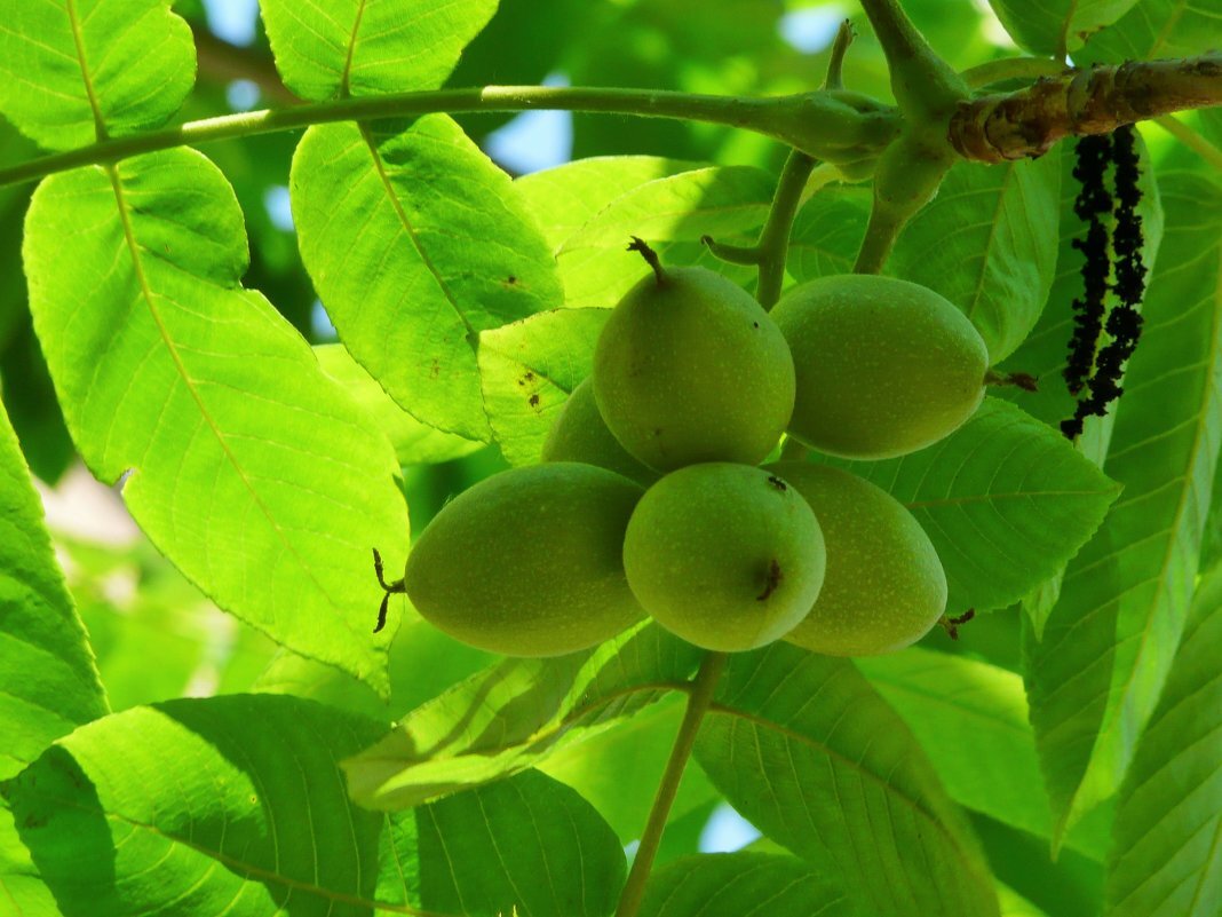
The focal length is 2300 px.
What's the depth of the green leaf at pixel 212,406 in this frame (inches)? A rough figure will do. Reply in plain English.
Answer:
From the lens, the green leaf at pixel 212,406 is about 20 inches away.
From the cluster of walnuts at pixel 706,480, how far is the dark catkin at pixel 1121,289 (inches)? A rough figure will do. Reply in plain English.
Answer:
Straight-line distance, the cluster of walnuts at pixel 706,480 to the dark catkin at pixel 1121,289: 6 inches.
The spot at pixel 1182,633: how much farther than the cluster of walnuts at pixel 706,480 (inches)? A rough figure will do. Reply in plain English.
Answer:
Along the viewing axis, the spot at pixel 1182,633 lies beyond the cluster of walnuts at pixel 706,480 by 6 inches.
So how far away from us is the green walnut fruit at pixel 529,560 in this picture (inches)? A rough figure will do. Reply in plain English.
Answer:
The green walnut fruit at pixel 529,560 appears at a camera distance of 17 inches.
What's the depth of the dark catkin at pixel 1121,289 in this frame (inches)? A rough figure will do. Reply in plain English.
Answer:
The distance from the camera to the dark catkin at pixel 1121,289 is 20 inches.
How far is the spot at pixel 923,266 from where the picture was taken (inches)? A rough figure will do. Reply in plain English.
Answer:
The distance between the camera and the spot at pixel 923,266 comes out to 20 inches.
